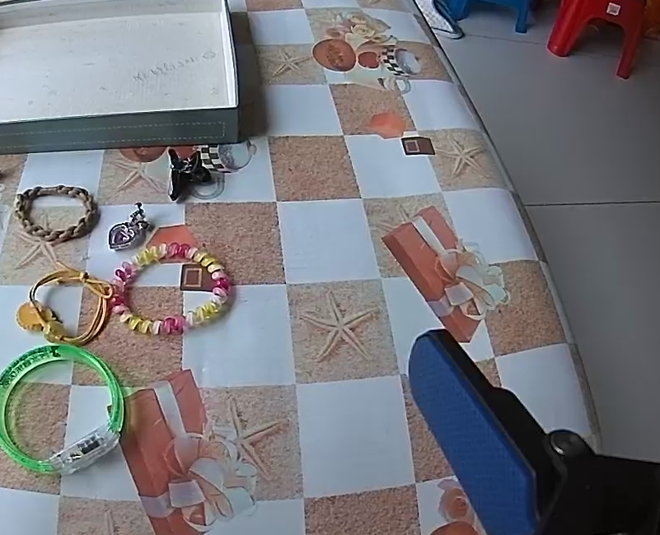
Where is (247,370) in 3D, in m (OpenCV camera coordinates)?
(-0.045, 0.059, 0.283)

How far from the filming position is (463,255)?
1.143 ft

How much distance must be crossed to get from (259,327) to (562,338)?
8.14 inches

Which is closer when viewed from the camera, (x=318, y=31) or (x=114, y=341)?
(x=114, y=341)

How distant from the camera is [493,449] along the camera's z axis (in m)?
0.082

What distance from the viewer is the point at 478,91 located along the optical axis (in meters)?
1.446

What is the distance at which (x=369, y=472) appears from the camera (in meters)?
0.264

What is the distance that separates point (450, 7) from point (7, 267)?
1757mm

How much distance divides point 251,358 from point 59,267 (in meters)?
0.137

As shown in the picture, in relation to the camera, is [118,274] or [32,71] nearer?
[118,274]

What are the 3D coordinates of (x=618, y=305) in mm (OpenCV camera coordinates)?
(730, 119, 1119)

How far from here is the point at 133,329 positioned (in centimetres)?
27.9

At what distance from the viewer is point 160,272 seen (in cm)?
30.6

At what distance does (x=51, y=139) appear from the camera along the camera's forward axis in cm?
33.0

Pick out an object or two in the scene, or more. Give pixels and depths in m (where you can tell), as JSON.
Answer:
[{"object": "empty tray", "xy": [75, 133], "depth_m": 0.330}, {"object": "green bangle", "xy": [56, 407]}]

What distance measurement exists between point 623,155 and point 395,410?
1516 mm

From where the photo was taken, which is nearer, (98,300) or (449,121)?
(98,300)

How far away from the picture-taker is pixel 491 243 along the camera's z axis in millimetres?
357
